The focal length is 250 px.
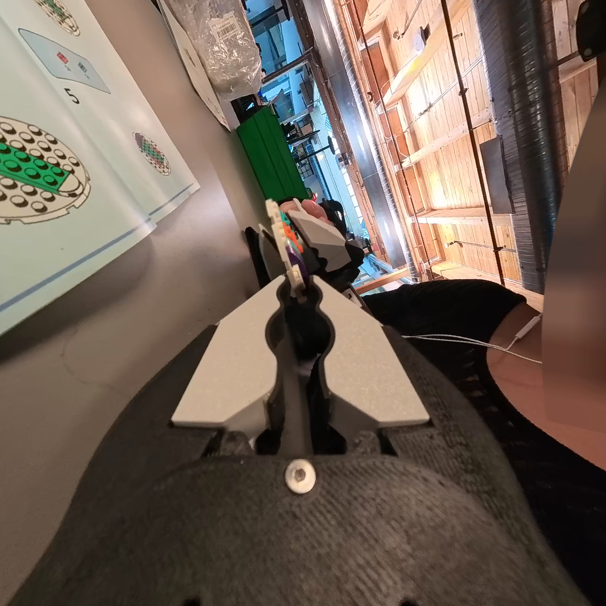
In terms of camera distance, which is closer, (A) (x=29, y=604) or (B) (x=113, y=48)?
(A) (x=29, y=604)

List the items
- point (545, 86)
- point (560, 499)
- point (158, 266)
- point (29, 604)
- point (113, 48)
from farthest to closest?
point (545, 86) > point (113, 48) > point (560, 499) > point (158, 266) > point (29, 604)

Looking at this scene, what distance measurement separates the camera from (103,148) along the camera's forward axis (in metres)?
0.131

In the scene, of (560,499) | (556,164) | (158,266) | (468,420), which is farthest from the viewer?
(556,164)

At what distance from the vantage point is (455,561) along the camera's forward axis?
40 millimetres

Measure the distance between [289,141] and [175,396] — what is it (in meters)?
5.672

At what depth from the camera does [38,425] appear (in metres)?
0.069

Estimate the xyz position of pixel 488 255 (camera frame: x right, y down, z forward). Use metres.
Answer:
(2.974, -0.763, 4.085)

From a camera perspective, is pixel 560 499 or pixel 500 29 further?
pixel 500 29

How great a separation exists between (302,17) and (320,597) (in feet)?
23.332

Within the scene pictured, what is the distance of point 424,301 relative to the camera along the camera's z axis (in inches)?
14.15

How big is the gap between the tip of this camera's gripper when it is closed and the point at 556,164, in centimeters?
284.7

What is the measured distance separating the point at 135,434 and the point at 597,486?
26.4 centimetres

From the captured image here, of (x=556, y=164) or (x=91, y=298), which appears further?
(x=556, y=164)

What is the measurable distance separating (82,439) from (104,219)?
2.99 inches

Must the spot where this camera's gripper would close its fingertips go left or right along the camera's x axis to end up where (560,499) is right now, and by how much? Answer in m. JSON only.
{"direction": "right", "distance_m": 0.166}

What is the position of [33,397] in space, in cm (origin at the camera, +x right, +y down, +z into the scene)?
(-7.5, 2.6, 7.1)

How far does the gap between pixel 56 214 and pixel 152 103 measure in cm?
21.0

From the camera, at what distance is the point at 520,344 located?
260mm

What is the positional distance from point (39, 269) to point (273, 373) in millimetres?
74

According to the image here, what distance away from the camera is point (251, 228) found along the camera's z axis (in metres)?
0.363

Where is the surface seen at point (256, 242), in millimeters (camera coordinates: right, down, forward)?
(-64, -83, 350)

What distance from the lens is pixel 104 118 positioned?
0.143 m

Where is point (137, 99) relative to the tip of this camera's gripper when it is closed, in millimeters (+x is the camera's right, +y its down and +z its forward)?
(-126, -140, 42)

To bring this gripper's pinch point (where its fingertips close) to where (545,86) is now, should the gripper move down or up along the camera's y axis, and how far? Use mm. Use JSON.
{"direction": "up", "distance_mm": 1520}

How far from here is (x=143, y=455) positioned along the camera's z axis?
2.23 inches

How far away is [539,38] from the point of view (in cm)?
172.6
